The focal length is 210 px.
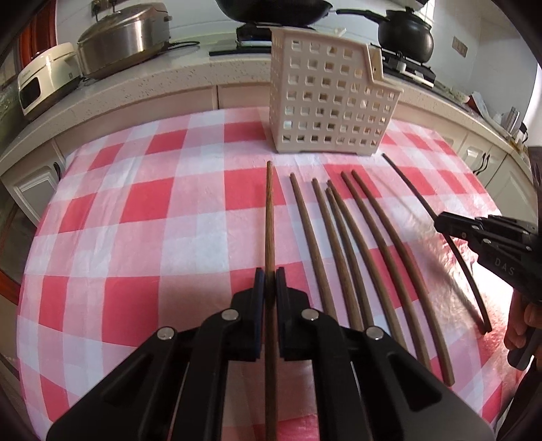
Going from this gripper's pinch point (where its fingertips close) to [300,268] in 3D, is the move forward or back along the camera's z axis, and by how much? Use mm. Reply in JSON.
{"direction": "forward", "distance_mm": 27}

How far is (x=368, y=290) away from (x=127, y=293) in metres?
0.193

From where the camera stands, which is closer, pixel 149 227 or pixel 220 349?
pixel 220 349

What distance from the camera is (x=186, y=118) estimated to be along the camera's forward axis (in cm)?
29.8

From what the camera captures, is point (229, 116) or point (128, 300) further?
point (229, 116)

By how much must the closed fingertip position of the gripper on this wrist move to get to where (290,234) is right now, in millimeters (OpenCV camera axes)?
(18, -25, 45)

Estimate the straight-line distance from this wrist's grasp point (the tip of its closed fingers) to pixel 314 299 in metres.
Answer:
0.040

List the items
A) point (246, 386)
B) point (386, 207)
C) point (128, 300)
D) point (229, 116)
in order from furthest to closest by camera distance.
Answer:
point (229, 116) > point (386, 207) > point (128, 300) > point (246, 386)

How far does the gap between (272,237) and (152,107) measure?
1.018 ft

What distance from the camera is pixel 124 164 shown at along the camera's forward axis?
0.228 meters

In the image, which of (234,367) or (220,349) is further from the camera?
(234,367)

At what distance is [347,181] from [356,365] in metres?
0.192

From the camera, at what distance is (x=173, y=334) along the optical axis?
61 millimetres

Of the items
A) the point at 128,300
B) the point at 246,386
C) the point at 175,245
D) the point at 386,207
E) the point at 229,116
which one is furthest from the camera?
the point at 229,116

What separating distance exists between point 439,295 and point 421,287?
3.0 cm

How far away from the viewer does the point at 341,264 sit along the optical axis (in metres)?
0.156

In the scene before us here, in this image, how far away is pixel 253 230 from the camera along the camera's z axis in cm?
17.6

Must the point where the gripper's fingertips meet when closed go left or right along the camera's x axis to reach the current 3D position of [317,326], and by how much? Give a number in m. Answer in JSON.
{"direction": "right", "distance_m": 0.017}

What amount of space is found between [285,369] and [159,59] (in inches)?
24.09

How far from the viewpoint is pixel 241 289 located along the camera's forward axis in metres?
0.145

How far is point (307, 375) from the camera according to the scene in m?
0.109

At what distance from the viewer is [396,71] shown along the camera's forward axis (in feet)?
1.148

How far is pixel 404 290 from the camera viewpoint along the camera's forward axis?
0.142 metres

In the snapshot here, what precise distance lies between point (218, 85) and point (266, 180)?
203 mm

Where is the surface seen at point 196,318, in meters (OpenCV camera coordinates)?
(-0.051, 0.066, 0.129)

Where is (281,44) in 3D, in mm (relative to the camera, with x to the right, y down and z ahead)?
(10, -165, 141)

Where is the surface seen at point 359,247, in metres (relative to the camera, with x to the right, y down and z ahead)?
(0.077, 0.020, 0.168)
